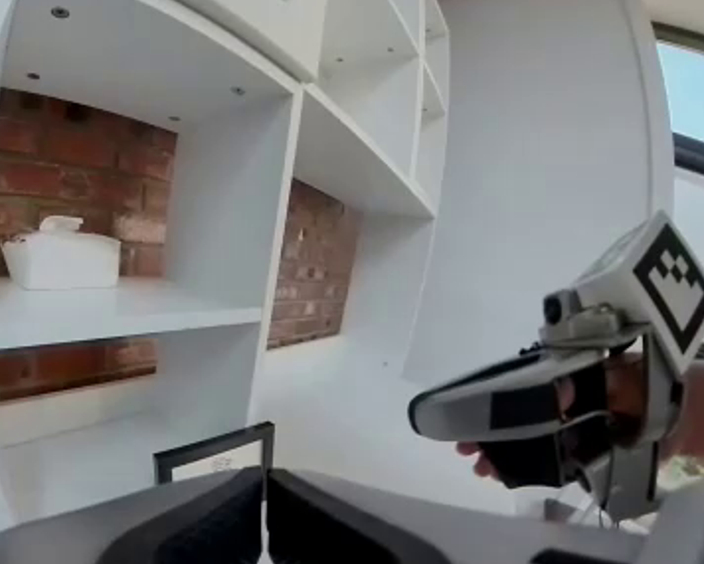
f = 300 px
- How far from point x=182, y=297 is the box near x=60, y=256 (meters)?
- approximately 0.131 meters
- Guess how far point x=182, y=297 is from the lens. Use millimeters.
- approximately 273 millimeters
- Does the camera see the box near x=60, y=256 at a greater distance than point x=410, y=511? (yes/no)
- yes
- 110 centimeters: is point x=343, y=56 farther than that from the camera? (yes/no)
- no
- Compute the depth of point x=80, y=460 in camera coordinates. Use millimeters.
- approximately 238 millimeters
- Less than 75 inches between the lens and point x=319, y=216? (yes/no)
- yes
